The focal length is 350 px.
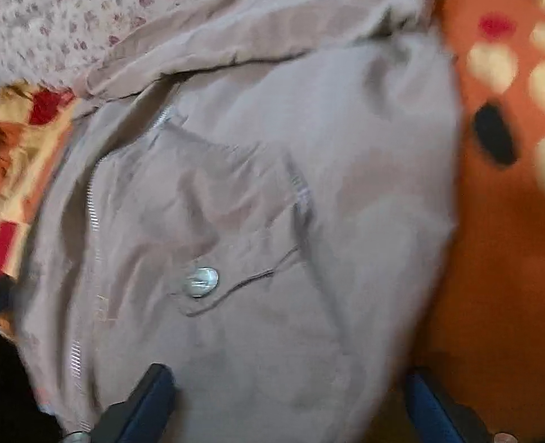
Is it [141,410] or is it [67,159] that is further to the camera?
[67,159]

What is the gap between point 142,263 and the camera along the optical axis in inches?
6.62

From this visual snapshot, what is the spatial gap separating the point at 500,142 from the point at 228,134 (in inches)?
5.97

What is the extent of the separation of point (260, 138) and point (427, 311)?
12.6 centimetres

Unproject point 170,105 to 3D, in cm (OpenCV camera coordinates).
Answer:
(-8.5, -9.9, 27.1)

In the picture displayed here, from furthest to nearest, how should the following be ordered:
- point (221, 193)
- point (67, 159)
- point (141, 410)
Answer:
point (67, 159)
point (221, 193)
point (141, 410)

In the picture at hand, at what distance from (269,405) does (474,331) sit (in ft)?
0.276

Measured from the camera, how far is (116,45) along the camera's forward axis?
0.322 meters

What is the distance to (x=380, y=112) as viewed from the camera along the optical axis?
149 millimetres

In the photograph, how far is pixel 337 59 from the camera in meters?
0.185

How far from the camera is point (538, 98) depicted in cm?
13.5

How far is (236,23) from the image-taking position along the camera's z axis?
0.231 metres

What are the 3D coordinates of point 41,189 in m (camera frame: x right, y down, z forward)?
(-0.329, -0.059, 0.417)

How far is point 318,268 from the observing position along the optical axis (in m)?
0.132

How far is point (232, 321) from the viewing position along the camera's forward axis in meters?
0.134

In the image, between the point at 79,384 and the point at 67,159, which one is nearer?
the point at 79,384

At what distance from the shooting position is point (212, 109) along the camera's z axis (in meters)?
0.233

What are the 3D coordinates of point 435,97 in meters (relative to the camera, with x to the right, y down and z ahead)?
(0.076, -0.062, 0.146)

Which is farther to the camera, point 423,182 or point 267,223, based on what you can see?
point 267,223

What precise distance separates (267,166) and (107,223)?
104 mm

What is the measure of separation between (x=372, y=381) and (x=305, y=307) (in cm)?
3.7

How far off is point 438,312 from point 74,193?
0.242 metres

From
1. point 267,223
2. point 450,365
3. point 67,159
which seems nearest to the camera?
point 450,365
